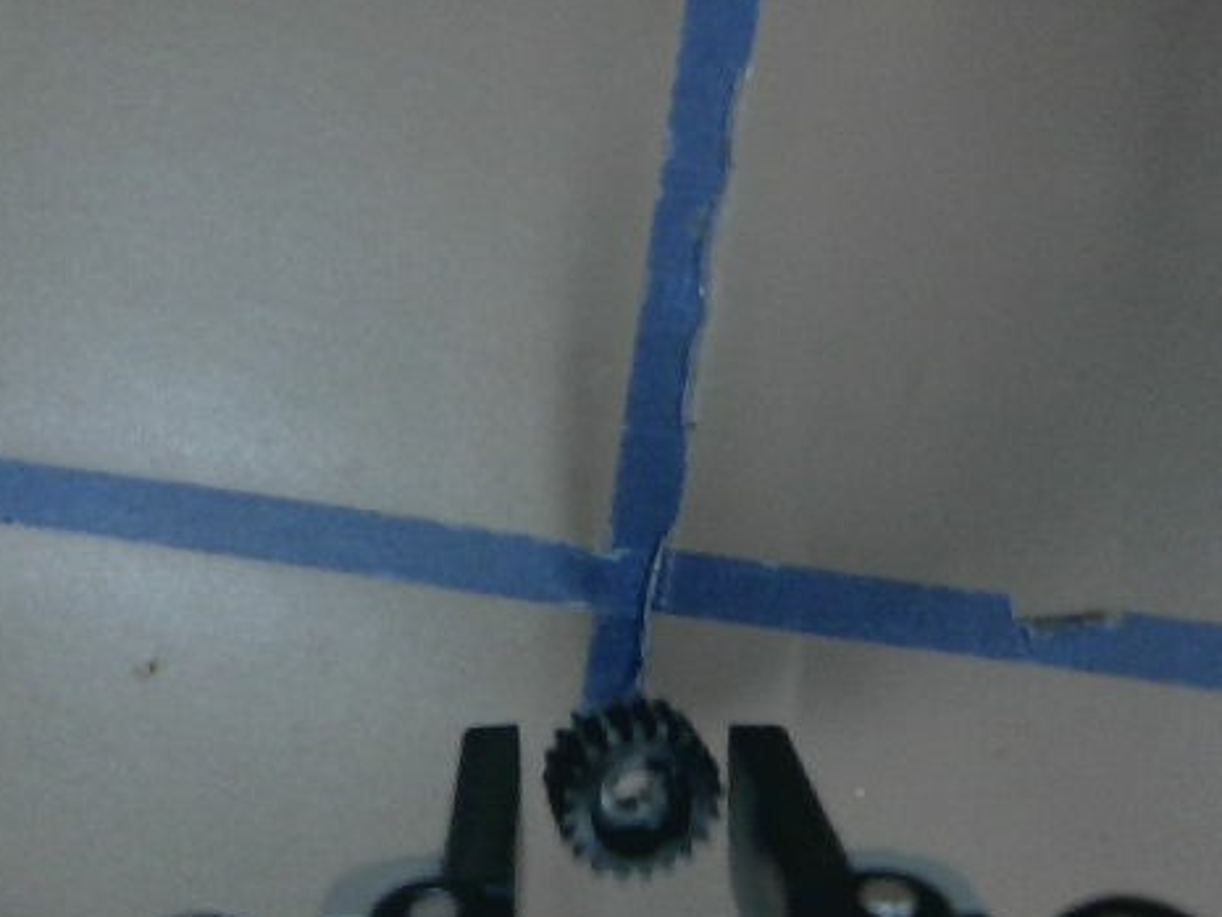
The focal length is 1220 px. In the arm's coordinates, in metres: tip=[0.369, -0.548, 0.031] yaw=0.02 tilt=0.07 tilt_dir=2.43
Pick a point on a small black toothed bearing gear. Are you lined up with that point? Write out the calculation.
Small black toothed bearing gear: pixel (634, 792)
Going straight down, the gripper lands at: (623, 800)
Gap right in the picture ~ 0.002 m
Gap up in the picture ~ 0.001 m
Picture right, in the arm's axes = (cos(yaw), sin(yaw)) = (cos(0.02), sin(0.02)) = (1.000, 0.020)
Picture up, in the arm's axes = (-sin(yaw), cos(yaw)) = (-0.020, 1.000)
Move = gap right * picture right + gap up * picture up = 0.002 * (1.000, 0.020) + 0.001 * (-0.020, 1.000) = (0.002, 0.001) m
New position = tip + move = (0.369, -0.548) + (0.002, 0.001) = (0.371, -0.547) m
Length of the move = sqrt(0.002**2 + 0.001**2) = 0.002 m
Lined up (within 0.02 m)? 0.002 < 0.02, so yes
